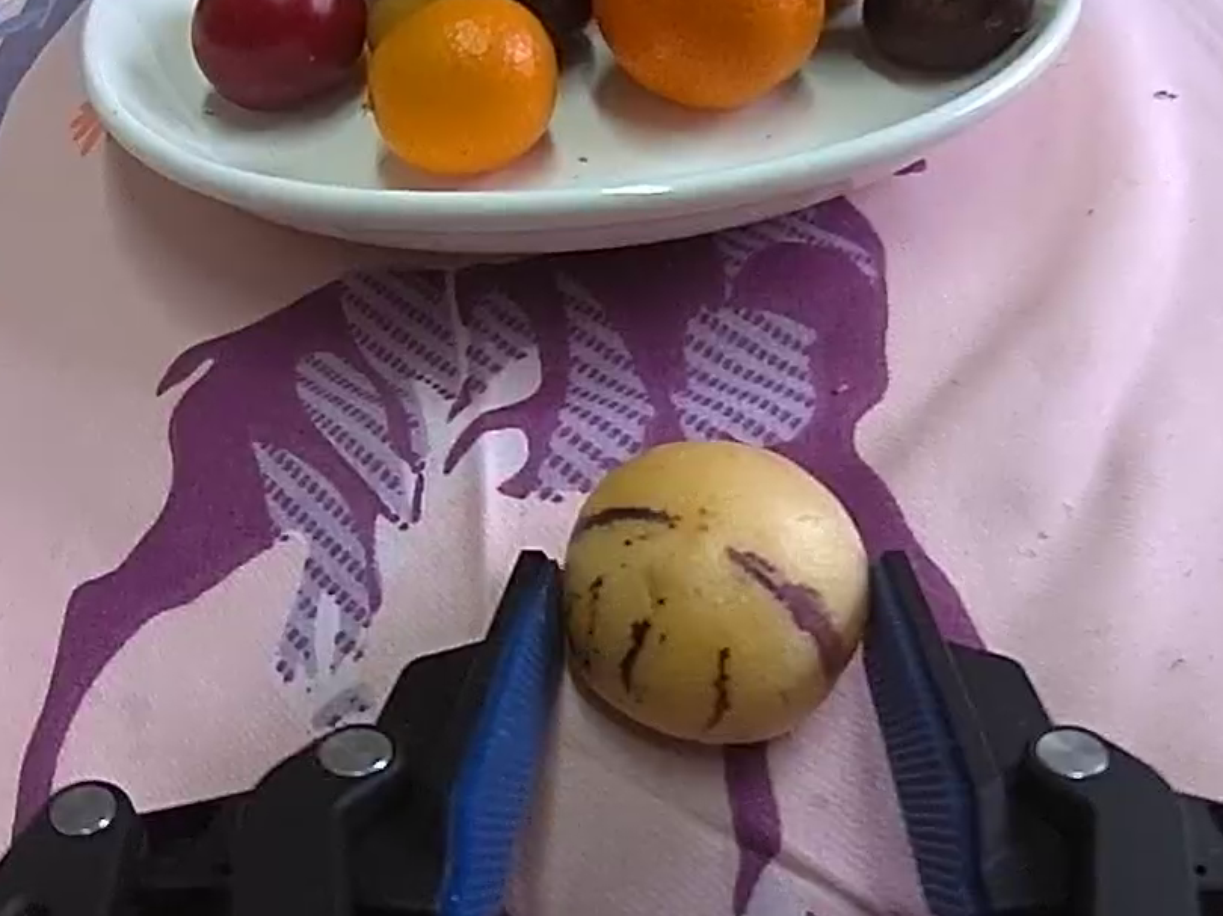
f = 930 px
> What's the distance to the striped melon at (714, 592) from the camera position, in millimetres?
103 millimetres
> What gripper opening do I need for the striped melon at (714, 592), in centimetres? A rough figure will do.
4 centimetres
